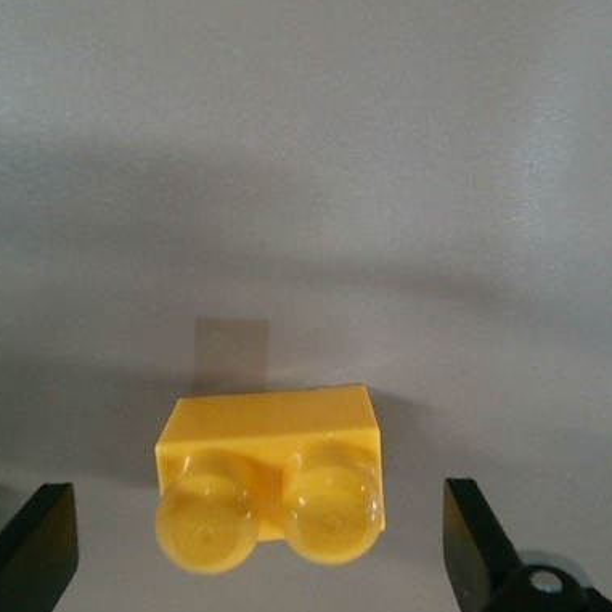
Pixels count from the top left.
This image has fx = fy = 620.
(1) I'd like the distance from the camera to the block at (x=256, y=466). [m]
Solution: 0.186 meters
(2) Side offset from my fingertips to the block at (x=256, y=466)? [m]
Solution: Left 0.003 meters
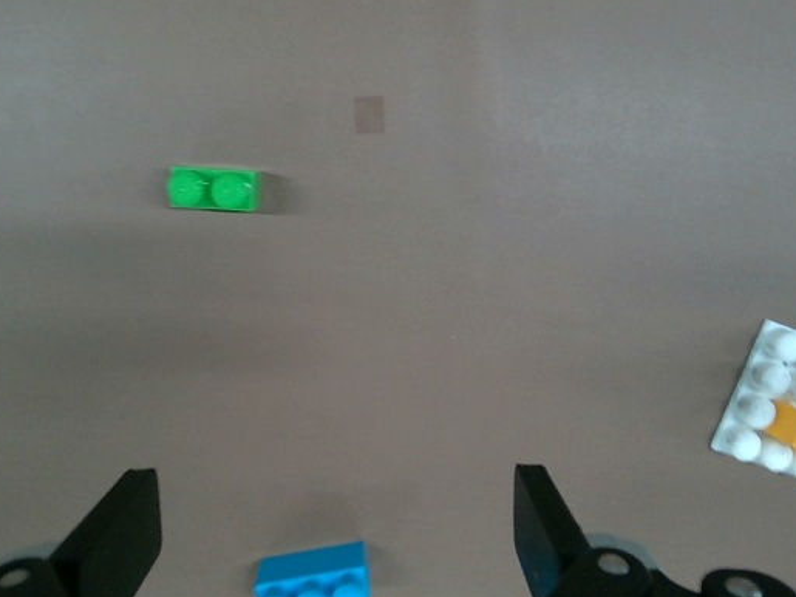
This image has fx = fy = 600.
(3) I'd like the distance from the camera to the block at (x=305, y=583). [m]
Solution: 0.509 meters
(4) Side offset from my fingertips to the block at (x=305, y=583)? [m]
Solution: Left 0.052 meters
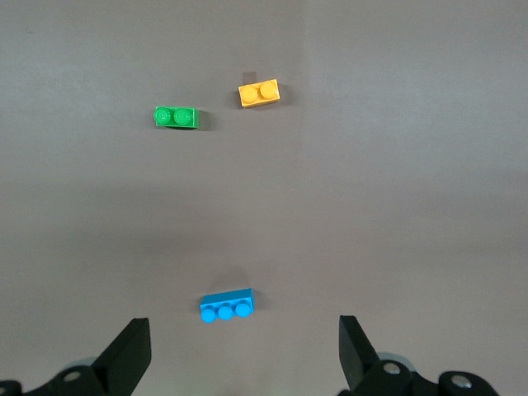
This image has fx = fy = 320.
(5) I'd like the distance from the camera to the green brick. [m]
Solution: 0.523 meters
(6) Side offset from my fingertips to the block at (x=223, y=305)? [m]
Solution: Left 0.070 meters
